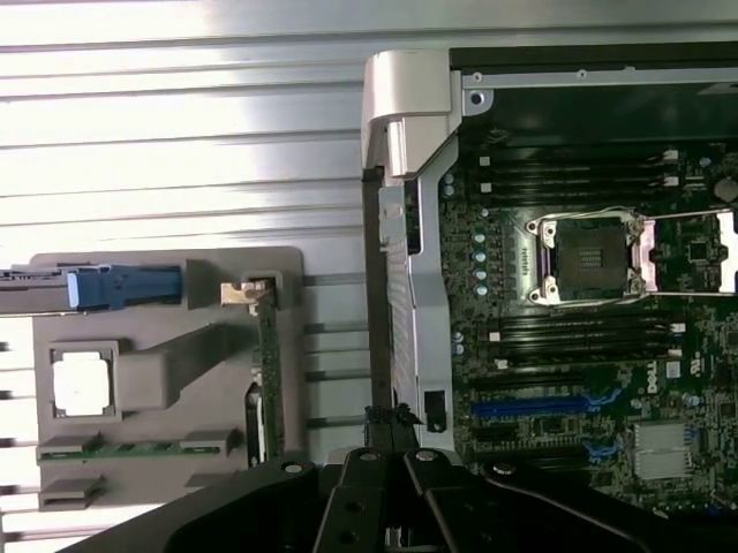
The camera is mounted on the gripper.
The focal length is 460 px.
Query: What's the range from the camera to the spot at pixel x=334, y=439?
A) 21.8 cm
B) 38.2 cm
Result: B
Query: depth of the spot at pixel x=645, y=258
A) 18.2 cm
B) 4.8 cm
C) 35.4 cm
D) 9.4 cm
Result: C
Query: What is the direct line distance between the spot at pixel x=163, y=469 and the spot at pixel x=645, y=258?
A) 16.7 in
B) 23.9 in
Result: A
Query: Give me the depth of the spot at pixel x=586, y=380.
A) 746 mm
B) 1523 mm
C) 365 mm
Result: C
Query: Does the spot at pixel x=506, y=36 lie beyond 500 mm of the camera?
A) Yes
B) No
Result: B
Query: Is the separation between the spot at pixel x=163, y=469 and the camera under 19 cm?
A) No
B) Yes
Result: A
